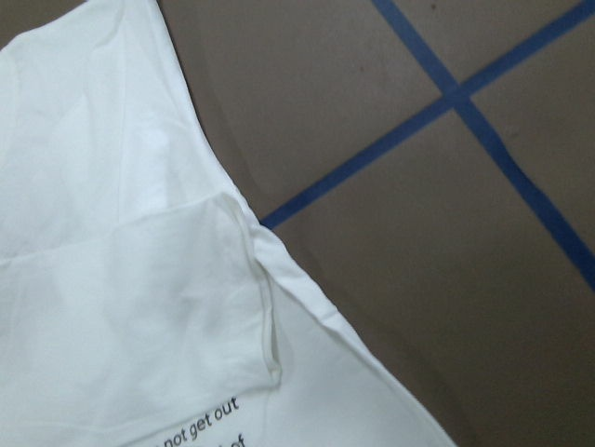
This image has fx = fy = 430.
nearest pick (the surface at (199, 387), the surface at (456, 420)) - the surface at (456, 420)
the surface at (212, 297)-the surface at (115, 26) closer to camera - the surface at (212, 297)
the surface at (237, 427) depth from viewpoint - 0.264 meters
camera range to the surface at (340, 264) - 0.257 meters
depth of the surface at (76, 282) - 0.334 meters
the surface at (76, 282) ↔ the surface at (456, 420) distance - 0.283 meters
